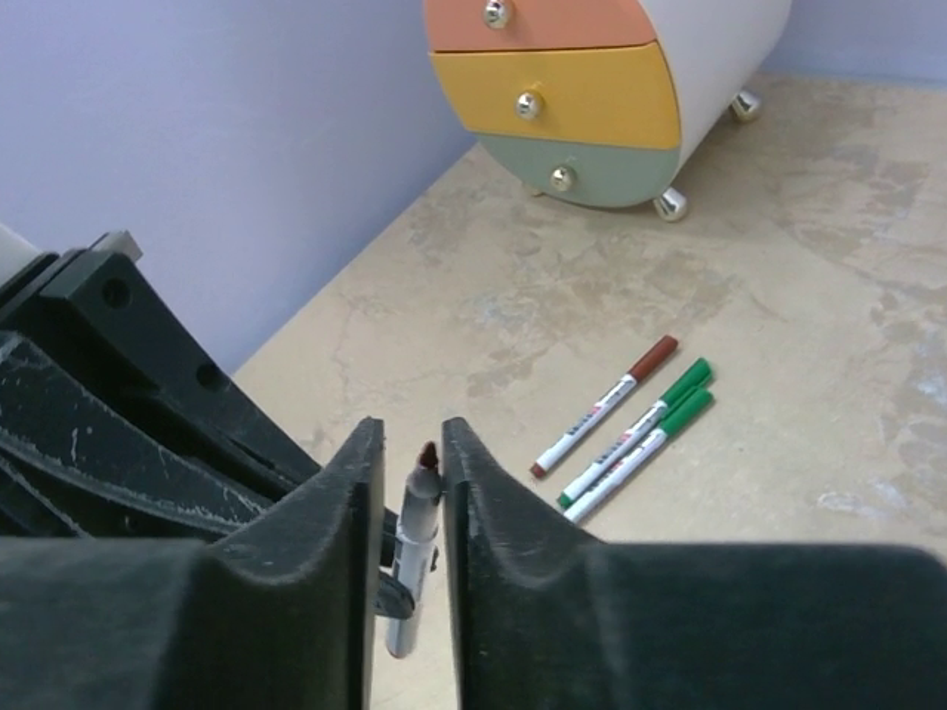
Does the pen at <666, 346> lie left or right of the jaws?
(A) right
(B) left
A
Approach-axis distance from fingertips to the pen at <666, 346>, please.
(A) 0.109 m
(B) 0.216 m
B
